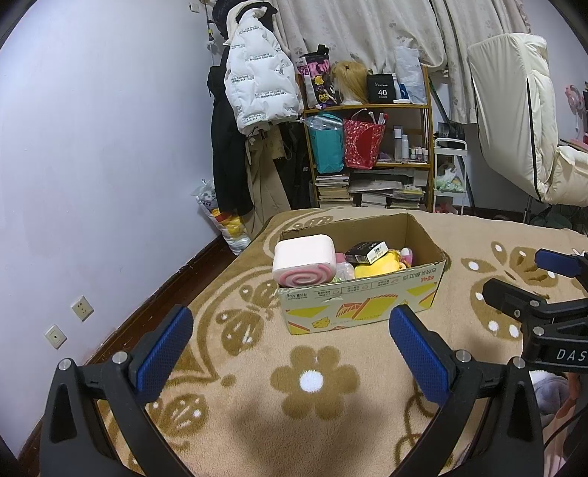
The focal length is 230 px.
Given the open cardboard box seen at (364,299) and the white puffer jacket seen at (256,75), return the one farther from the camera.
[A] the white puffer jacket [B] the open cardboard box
A
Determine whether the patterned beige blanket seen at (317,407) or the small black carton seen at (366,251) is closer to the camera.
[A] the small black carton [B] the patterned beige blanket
B
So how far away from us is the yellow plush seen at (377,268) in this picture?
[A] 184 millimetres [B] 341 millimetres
B
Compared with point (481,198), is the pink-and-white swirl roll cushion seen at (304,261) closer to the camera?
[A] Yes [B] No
A
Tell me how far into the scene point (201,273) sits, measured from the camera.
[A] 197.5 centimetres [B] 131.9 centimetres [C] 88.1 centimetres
B
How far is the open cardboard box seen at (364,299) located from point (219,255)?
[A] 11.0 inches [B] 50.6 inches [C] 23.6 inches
B
